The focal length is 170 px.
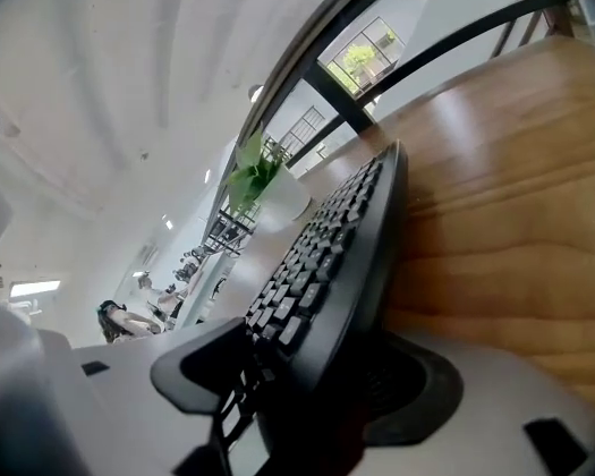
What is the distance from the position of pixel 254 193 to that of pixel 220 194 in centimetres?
99.4

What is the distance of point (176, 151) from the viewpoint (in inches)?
134.35

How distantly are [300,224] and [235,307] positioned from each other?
9.59 inches

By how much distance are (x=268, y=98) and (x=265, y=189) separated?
1.191ft

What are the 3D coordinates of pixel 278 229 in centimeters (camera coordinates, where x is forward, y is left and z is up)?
(44.0, 5.0, 2.2)

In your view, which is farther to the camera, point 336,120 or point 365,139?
point 336,120

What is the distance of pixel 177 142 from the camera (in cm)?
333.5

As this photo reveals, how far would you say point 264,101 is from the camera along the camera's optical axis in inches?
17.68

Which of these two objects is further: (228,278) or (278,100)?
(228,278)

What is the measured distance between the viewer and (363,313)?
7.5 centimetres

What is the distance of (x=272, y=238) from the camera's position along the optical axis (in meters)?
0.438

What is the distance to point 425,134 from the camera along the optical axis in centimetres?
17.3

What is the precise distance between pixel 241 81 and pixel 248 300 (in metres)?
6.041

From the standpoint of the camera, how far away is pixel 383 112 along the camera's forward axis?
0.392 m

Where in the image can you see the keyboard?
(337, 254)

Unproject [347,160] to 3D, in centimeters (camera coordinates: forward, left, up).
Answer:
(34.4, -10.8, 16.8)

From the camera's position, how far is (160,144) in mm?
2976

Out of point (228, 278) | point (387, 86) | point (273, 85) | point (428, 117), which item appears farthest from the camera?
point (228, 278)
